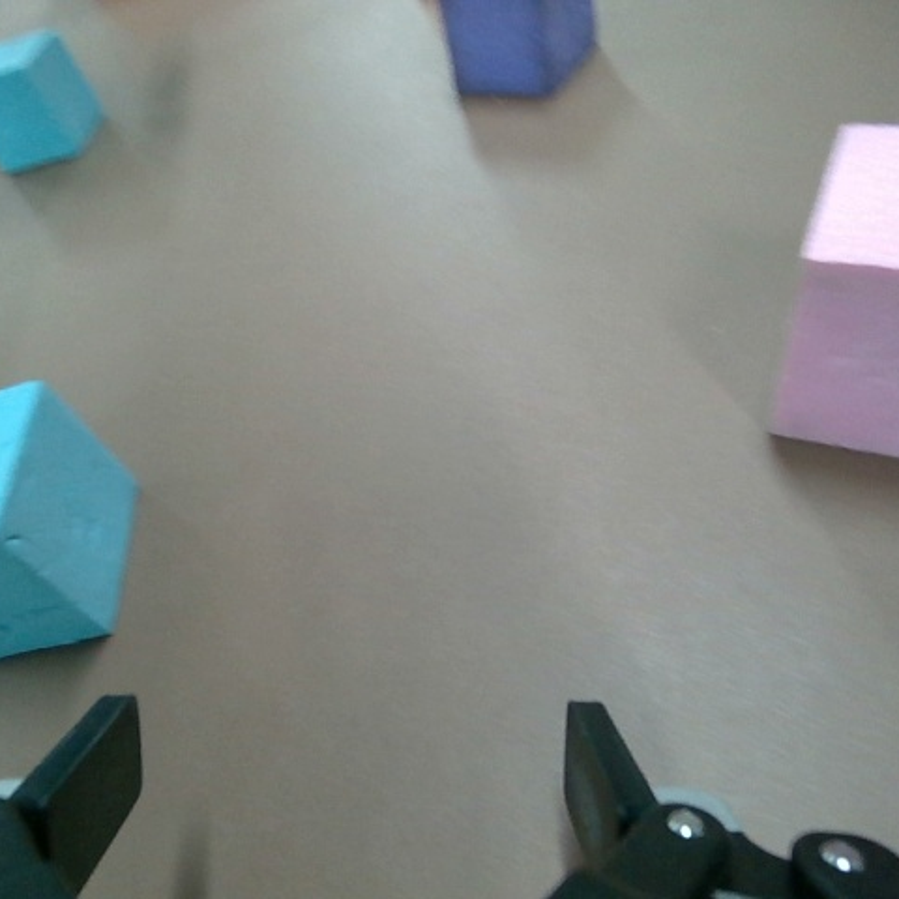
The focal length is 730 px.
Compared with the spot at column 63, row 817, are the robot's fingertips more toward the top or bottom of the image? Top.
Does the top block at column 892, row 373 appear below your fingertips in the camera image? No.
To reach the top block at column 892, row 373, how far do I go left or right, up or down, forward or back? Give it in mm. Right: 134 millimetres, up: 77 millimetres, forward: 26 millimetres.
